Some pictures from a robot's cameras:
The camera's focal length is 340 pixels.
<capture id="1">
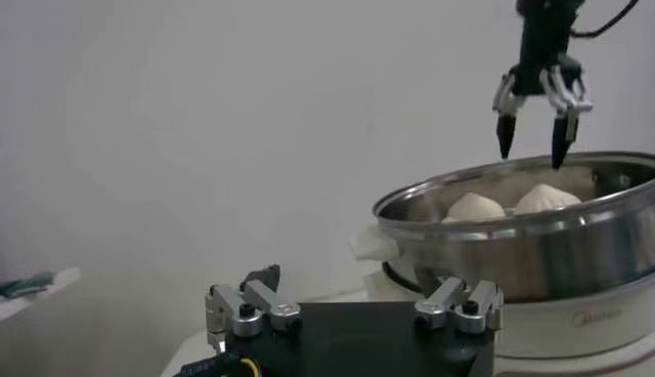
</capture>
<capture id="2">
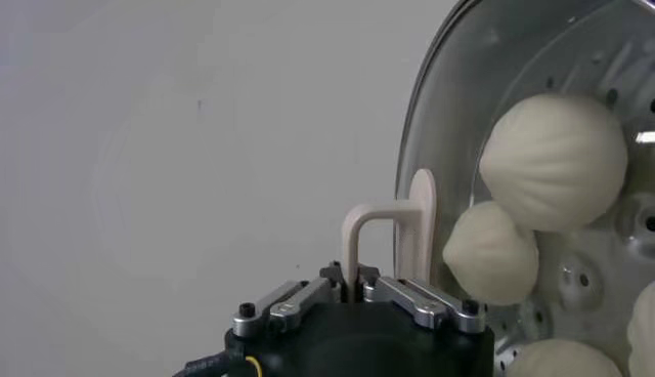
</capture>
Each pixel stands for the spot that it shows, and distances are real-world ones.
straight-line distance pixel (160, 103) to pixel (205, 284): 26.2 cm.
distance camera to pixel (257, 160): 47.4 cm.
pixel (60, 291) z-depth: 48.0 cm.
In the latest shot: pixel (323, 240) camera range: 48.7 cm.
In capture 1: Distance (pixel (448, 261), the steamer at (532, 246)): 6.8 cm.
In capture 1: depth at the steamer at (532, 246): 26.4 cm.
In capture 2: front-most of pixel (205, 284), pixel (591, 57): Pixel (591, 57).
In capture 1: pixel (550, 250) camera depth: 26.1 cm.
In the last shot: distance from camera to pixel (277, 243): 48.4 cm.
